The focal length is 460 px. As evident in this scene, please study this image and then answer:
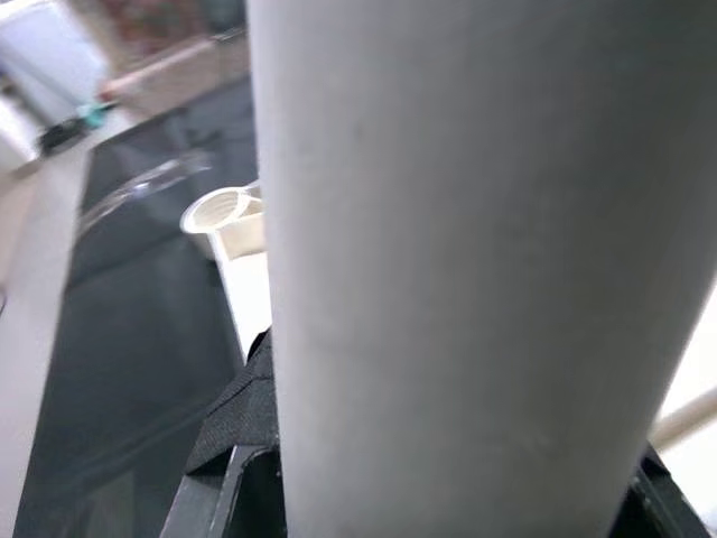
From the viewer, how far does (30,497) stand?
25.4cm

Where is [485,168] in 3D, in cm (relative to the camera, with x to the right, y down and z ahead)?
(1.1, -0.8, 3.9)

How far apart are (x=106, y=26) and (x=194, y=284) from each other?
0.815 m

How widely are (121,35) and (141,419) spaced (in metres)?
0.903

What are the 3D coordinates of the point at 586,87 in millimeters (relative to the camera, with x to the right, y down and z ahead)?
(18, -14, 36)

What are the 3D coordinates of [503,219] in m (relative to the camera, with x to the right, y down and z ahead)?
(0.013, -0.004, 0.041)

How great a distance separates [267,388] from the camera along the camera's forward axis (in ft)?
0.230

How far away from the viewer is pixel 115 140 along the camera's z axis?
60.9cm

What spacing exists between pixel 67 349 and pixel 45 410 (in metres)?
0.050

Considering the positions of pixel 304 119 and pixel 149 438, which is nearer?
pixel 304 119

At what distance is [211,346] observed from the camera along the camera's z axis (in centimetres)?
29.1

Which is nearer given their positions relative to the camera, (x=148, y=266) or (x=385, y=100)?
(x=385, y=100)

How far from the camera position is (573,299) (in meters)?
0.044

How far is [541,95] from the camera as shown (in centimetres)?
3.6

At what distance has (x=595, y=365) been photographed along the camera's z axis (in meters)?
0.048

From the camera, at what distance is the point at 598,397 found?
5.0 cm

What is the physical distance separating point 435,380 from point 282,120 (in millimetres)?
31

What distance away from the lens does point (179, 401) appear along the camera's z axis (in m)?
0.269

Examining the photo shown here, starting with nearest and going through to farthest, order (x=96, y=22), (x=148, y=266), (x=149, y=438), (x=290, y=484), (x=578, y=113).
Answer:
(x=578, y=113) < (x=290, y=484) < (x=149, y=438) < (x=148, y=266) < (x=96, y=22)

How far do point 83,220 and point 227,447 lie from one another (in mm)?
489

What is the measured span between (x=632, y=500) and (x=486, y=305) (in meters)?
0.042

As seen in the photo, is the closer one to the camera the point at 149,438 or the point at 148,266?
the point at 149,438

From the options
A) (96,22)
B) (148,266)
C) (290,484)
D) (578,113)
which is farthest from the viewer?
(96,22)
